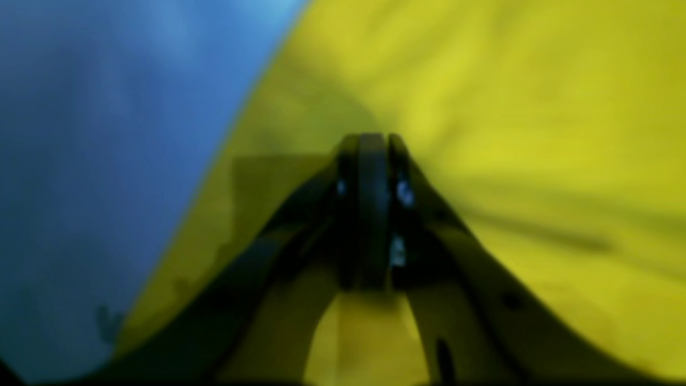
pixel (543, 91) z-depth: 0.12 m
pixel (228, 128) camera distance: 0.14 m
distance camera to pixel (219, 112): 0.14 m
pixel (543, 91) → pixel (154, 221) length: 0.15 m
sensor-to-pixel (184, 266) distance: 0.15 m
